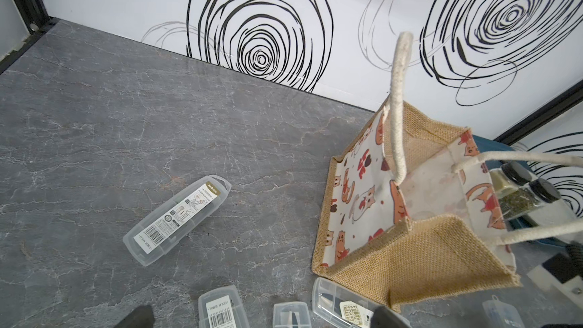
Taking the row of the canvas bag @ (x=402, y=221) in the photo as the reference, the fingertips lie below it.
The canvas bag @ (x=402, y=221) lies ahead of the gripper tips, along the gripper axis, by 10cm.
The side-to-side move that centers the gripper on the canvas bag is 12cm to the right.
